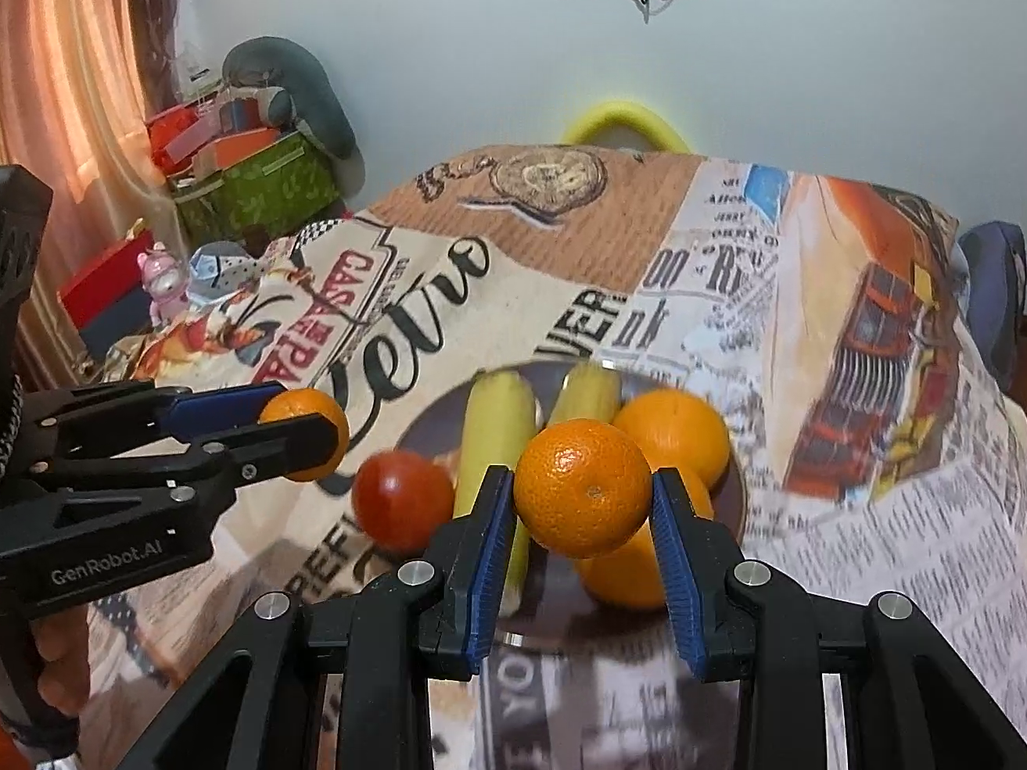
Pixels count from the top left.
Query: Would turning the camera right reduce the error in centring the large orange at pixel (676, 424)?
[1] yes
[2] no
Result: 1
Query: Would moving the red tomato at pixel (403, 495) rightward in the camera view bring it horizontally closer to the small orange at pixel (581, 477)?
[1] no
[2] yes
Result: 2
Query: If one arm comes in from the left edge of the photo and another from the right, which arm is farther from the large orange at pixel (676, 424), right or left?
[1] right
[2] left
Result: 2
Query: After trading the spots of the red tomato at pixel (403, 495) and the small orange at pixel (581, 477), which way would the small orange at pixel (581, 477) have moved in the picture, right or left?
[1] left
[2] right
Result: 1
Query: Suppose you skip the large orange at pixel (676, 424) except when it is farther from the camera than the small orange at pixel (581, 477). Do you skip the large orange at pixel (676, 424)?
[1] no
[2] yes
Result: 1
